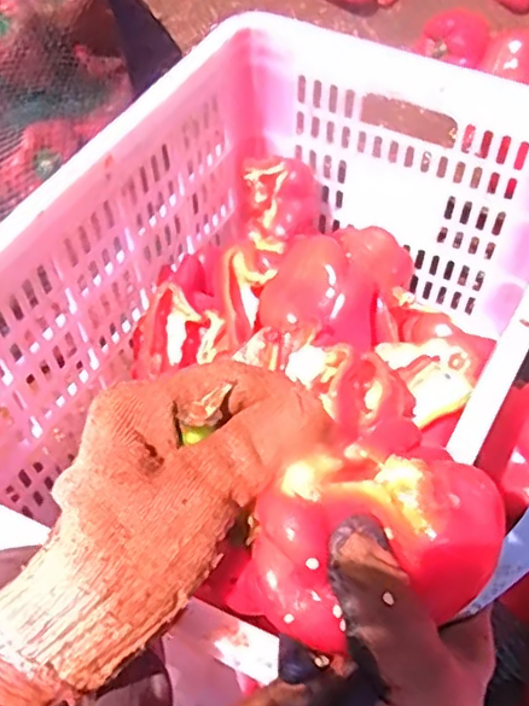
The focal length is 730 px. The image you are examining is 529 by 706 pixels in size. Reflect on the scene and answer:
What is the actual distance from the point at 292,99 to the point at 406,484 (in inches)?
21.76

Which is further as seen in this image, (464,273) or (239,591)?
(464,273)

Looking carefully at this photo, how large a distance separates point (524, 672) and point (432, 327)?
322mm

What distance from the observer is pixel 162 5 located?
1.200 m

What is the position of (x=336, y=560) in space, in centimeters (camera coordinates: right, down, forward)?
(2.4, 7.0, 24.2)

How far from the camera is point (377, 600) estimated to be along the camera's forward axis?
0.244 meters

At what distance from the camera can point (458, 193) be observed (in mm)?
714

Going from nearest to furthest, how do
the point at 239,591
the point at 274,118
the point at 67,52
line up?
the point at 239,591
the point at 274,118
the point at 67,52

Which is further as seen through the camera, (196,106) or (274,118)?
(274,118)

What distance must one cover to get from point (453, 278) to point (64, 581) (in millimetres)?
633

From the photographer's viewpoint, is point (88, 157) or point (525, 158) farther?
point (525, 158)

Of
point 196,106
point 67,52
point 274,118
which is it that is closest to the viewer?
point 196,106

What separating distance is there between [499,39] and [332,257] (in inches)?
20.94

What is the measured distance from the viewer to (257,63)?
0.696 m

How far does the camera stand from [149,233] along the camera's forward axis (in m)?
0.678

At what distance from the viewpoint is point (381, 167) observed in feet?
2.397

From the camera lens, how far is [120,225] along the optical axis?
2.064ft

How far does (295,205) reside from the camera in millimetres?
748

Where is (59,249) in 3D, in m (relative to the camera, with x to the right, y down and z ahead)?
(-0.156, -0.079, 0.570)

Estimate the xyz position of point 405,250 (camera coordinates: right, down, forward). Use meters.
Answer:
(0.150, -0.109, 0.787)

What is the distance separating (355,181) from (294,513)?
1.862 feet

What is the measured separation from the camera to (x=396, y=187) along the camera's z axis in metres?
0.742

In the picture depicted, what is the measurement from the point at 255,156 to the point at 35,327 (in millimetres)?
320
